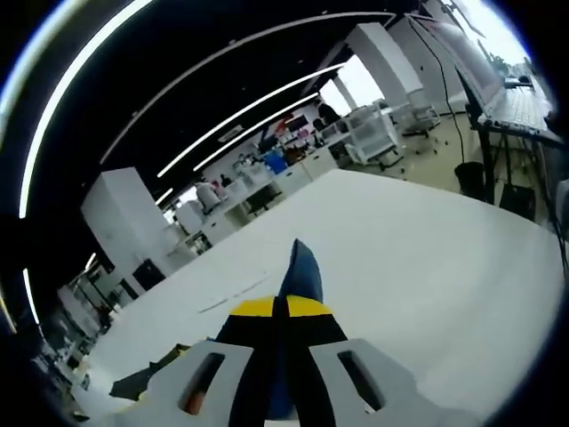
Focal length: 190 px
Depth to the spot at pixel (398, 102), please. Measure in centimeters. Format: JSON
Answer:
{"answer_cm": 275.3}
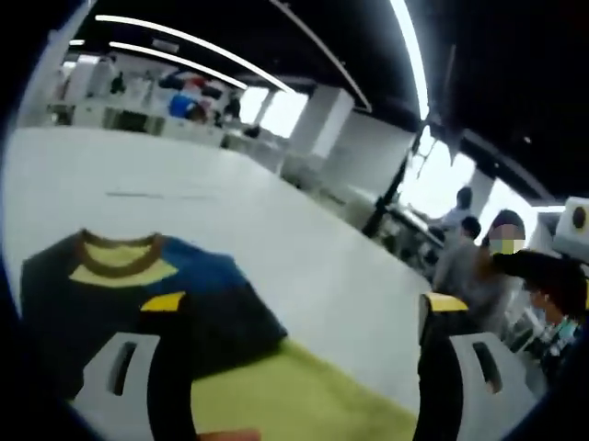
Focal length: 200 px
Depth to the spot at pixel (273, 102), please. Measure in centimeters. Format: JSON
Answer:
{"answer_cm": 638.8}
